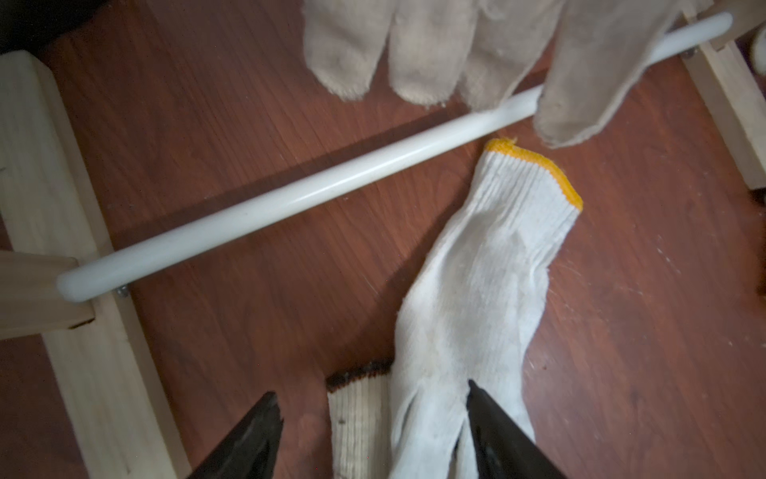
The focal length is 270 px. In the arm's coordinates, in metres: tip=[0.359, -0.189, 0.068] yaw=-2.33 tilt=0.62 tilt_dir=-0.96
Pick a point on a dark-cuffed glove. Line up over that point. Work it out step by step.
Dark-cuffed glove: pixel (356, 415)
Spot straight below the gripper: (366, 366)
Error right in the picture ≈ -0.005 m
Error up in the picture ≈ -0.019 m
Picture right, in the arm's axes = (cos(yaw), sin(yaw)) = (cos(-2.33), sin(-2.33)) = (-0.688, -0.725)
Picture up, in the arm's axes = (-sin(yaw), cos(yaw)) = (0.725, -0.688)
Move = error right × picture right + error up × picture up = -0.005 × (-0.688, -0.725) + (-0.019) × (0.725, -0.688) = (-0.010, 0.017) m
New position = tip + move = (0.359, -0.189) + (-0.010, 0.017) = (0.349, -0.172) m
Distance to move = √((-0.010)² + 0.017²) = 0.01972 m
Lined up to begin with (within 0.02 m)? 0.01972 < 0.02, so yes
